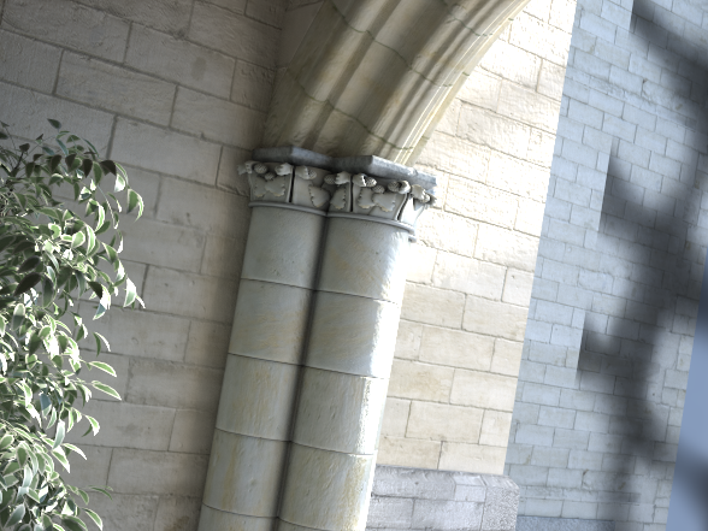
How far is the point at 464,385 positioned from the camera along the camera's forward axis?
3.93 metres

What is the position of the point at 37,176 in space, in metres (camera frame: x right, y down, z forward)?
(-0.79, -0.22, 2.65)

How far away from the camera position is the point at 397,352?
373 centimetres

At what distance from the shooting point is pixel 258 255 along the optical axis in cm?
321

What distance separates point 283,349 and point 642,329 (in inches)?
72.5

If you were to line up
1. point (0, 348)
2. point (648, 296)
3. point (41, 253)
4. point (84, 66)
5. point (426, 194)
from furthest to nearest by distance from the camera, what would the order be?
point (648, 296) → point (426, 194) → point (84, 66) → point (0, 348) → point (41, 253)

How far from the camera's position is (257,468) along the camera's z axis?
313cm

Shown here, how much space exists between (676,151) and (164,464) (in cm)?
250

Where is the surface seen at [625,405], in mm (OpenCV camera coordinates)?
(1112, 573, 4368)

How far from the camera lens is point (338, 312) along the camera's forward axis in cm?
314

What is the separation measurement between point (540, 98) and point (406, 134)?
3.64ft

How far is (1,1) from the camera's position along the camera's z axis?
9.33 ft

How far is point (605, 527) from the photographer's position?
4.33 meters

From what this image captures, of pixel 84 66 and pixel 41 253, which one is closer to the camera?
pixel 41 253

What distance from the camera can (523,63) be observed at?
4056 mm

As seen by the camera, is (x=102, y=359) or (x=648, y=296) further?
(x=648, y=296)

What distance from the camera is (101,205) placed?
8.96ft

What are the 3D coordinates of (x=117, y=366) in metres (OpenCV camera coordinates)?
(-0.69, 0.29, 3.08)

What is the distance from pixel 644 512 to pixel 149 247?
90.3 inches

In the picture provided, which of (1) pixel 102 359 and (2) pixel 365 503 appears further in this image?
(2) pixel 365 503

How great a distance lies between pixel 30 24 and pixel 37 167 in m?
0.60

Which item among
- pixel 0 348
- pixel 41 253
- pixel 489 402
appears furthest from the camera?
pixel 489 402

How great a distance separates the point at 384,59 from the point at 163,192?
2.50 feet
